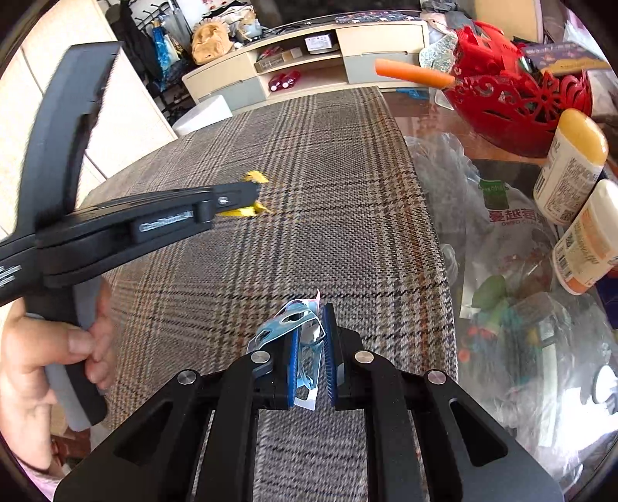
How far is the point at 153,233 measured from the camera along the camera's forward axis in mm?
77

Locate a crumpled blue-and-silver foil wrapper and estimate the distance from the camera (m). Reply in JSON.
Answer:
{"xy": [311, 331], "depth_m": 0.105}

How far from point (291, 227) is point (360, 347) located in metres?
0.128

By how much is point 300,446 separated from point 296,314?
0.286 feet

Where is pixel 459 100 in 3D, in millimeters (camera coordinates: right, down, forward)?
(152, -154, 165)

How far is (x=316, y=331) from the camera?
10.5cm

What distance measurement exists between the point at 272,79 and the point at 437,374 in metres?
1.679

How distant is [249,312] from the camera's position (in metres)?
0.165

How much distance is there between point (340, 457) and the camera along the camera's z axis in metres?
0.098

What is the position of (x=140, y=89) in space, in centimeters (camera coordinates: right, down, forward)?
(-83.3, -81.8, 73.8)

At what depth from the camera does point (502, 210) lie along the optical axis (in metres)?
0.249

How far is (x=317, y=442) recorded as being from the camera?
0.349 feet

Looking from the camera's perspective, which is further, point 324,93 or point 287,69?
point 287,69

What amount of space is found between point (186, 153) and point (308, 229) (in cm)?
32.3

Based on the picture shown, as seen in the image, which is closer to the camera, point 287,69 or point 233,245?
point 233,245

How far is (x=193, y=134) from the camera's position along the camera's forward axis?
40.9 cm

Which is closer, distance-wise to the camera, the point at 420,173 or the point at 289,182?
the point at 289,182

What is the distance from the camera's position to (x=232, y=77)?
1093mm
